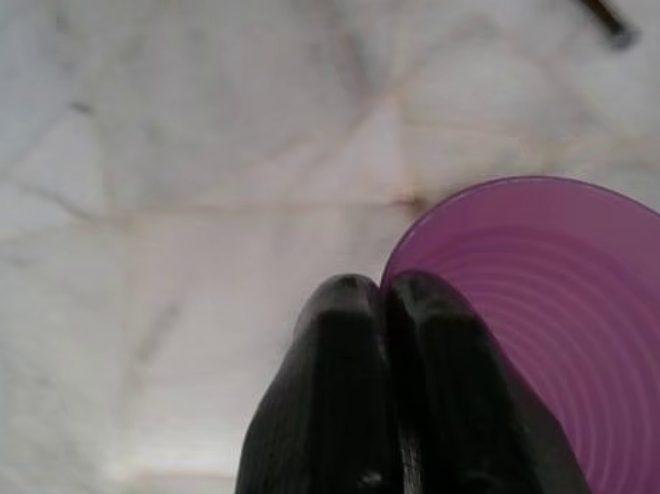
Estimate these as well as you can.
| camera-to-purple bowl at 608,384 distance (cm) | 12.8 |
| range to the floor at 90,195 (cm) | 79.5 |
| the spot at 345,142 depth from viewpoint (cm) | 74.3 |
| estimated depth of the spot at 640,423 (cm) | 12.3 |
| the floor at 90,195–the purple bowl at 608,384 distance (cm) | 77.6 |
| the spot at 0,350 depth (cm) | 79.5 |
